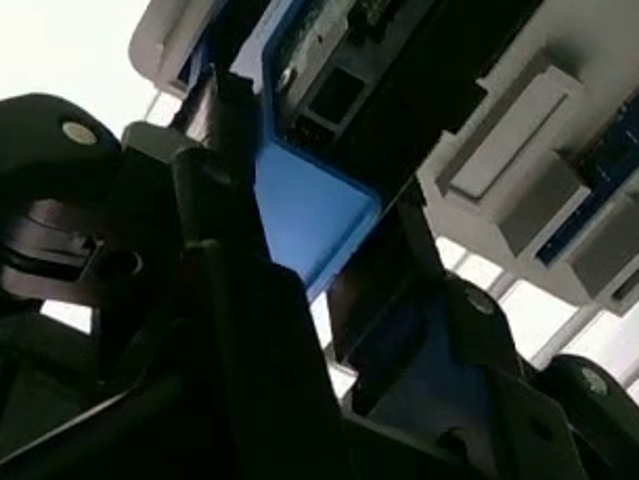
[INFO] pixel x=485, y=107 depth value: 28.9 centimeters
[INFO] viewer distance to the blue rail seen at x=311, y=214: 12.6 centimeters
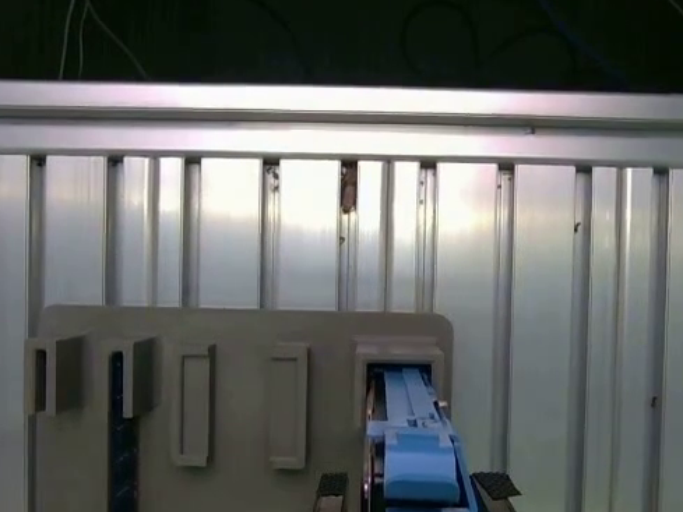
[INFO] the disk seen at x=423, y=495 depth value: 11.7 centimeters
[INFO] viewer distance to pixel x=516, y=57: 109.4 centimeters
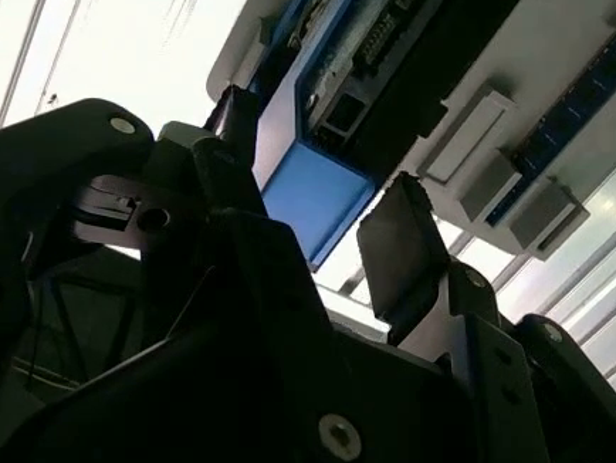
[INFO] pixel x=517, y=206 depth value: 31.0 centimeters
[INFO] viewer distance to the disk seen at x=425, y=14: 11.1 centimeters
